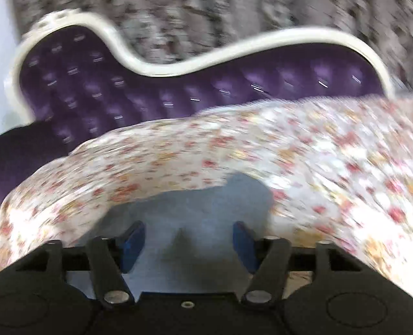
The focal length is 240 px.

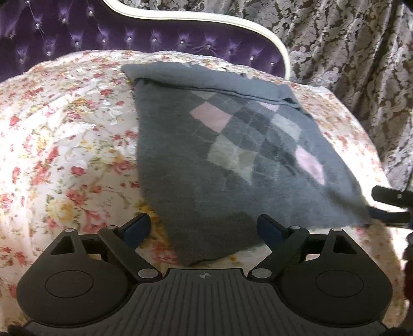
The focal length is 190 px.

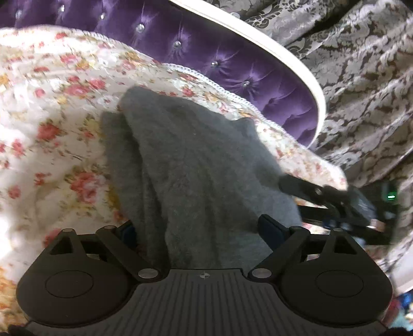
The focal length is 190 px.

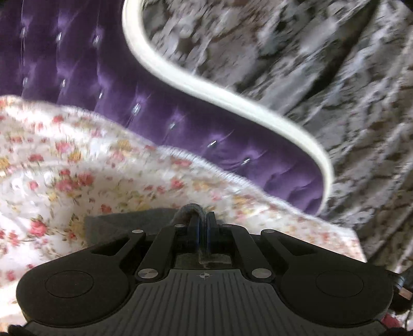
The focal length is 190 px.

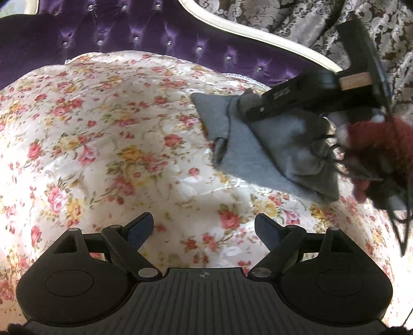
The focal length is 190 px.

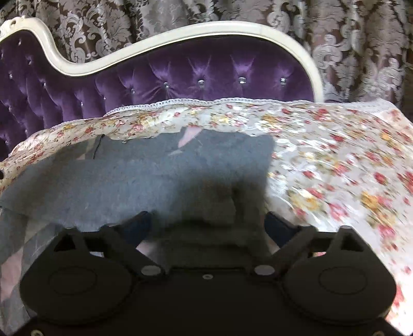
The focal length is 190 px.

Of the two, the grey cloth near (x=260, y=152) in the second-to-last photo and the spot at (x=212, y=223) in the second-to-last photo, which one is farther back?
The grey cloth near (x=260, y=152) in the second-to-last photo, by depth.
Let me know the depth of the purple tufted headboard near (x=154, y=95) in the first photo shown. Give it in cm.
That's 69.9 cm.
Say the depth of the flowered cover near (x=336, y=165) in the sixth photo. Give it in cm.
Close to 20.2 cm.
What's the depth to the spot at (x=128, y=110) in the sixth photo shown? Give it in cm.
42.8 cm or so.
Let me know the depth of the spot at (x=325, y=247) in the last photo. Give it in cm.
The camera is 7.5 cm from the spot at (x=325, y=247) in the last photo.
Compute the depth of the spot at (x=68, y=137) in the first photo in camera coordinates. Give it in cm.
Depth: 73.8 cm.
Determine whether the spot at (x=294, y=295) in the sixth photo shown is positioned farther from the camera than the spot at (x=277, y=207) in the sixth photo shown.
nope
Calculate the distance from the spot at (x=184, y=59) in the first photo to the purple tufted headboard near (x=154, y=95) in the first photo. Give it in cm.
Around 14.9 cm, point to point.
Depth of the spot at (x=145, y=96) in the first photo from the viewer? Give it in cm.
Close to 70.6 cm.
